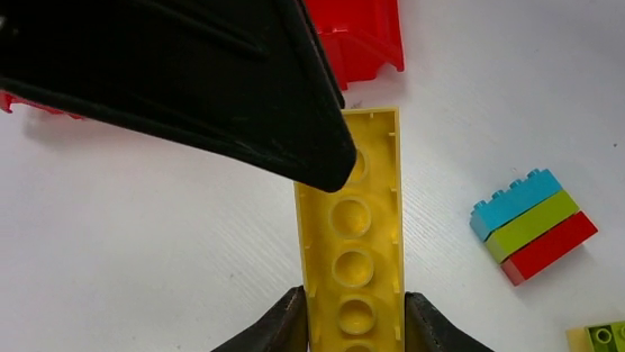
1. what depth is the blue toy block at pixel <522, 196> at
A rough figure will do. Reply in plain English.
About 318 mm from the camera.
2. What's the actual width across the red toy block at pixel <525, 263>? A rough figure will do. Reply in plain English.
The red toy block at pixel <525, 263>: about 18 mm.
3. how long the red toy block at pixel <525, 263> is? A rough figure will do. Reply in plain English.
I'd say 68 mm.
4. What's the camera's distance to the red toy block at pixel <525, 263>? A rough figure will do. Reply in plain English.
The camera is 306 mm from the red toy block at pixel <525, 263>.
